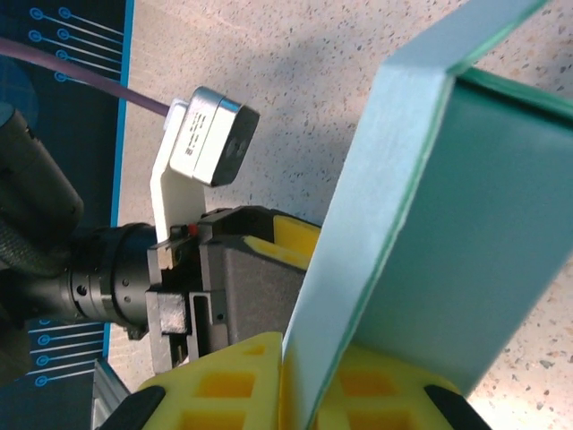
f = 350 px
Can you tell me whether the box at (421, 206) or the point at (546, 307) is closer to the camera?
box at (421, 206)
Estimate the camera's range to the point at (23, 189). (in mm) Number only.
154
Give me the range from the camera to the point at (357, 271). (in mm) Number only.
53
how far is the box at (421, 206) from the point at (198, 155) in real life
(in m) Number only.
0.118
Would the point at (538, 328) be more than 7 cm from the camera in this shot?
yes
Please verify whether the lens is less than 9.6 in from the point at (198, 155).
yes
